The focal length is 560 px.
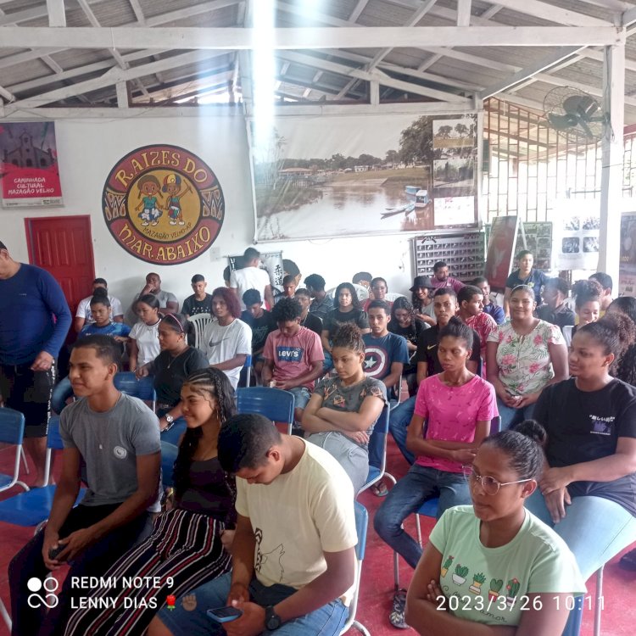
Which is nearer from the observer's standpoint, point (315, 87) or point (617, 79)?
point (617, 79)

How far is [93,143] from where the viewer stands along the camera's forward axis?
746 cm

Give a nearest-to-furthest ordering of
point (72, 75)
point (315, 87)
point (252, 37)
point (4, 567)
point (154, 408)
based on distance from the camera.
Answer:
point (4, 567)
point (154, 408)
point (252, 37)
point (72, 75)
point (315, 87)

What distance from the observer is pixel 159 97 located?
8.65m

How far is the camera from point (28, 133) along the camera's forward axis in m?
7.24

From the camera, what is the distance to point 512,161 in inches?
393

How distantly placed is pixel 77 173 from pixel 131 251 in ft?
4.05

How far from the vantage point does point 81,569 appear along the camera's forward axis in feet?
6.50

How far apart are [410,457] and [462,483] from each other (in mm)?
657

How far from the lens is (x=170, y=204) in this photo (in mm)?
7766

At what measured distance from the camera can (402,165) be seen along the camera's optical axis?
7.95 m

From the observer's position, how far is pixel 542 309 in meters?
4.63

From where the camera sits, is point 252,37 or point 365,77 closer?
point 252,37

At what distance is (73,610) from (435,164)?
7380 millimetres

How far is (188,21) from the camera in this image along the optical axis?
6.80 m

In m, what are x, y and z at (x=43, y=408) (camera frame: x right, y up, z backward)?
(-1.59, -0.52, -3.22)

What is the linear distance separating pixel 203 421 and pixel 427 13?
5.69 meters

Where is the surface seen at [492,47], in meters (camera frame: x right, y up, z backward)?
(2.04, 3.16, -6.52)

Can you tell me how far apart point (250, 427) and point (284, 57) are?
23.0 ft

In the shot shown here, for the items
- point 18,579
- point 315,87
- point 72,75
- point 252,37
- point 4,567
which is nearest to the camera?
point 18,579

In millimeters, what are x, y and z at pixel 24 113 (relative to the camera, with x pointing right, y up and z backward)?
(-3794, 2644, -7191)

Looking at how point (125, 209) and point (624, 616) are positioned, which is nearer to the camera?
point (624, 616)

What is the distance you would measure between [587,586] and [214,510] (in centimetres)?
171
